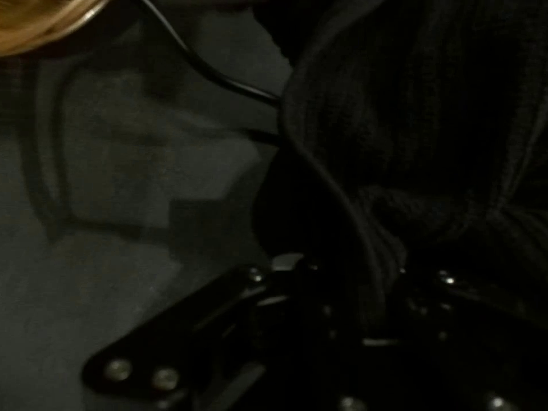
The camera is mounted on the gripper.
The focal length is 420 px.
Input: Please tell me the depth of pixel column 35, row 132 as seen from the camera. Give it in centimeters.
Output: 20.9 centimeters
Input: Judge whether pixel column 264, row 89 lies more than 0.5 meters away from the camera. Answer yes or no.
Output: no
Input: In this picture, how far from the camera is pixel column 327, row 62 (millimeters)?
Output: 135 millimeters
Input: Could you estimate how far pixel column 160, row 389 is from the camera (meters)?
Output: 0.085 meters
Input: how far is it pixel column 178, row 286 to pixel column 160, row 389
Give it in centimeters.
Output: 11.7 centimeters
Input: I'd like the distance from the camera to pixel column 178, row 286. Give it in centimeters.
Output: 20.1 centimeters
